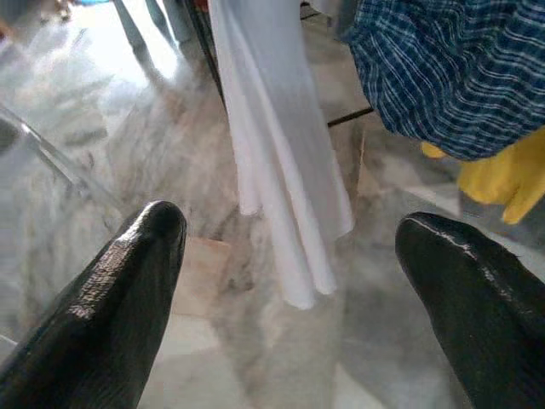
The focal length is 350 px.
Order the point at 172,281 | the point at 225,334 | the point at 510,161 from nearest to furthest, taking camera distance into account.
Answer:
the point at 172,281 < the point at 510,161 < the point at 225,334

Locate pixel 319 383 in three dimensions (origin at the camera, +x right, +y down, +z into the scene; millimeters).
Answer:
(88, 349, 674)

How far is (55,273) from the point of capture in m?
0.949

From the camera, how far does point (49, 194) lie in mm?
1142

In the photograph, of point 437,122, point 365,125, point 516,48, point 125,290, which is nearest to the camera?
point 125,290

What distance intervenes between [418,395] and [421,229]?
2.215ft

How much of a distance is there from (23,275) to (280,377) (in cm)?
78.4

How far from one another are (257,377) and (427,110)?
1.935 feet

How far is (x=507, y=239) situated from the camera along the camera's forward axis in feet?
2.482

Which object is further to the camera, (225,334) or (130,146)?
(130,146)

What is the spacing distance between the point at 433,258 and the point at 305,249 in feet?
1.250

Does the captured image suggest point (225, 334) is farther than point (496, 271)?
Yes

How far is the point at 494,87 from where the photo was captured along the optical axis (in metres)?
0.358

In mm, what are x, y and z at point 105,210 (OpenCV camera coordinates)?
(-512, 20, 1045)

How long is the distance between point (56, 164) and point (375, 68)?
46.87 inches

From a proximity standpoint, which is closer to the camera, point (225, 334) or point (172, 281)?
point (172, 281)

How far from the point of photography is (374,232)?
83.1 cm

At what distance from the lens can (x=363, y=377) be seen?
0.662 meters

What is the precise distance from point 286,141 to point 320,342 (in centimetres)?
47.4

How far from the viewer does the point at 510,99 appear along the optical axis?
35.4 cm

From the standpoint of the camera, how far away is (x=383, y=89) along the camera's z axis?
462mm

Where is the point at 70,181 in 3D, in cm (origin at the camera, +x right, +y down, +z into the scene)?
(-68.5, -7.7, 115.8)

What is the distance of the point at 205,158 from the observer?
3.536ft
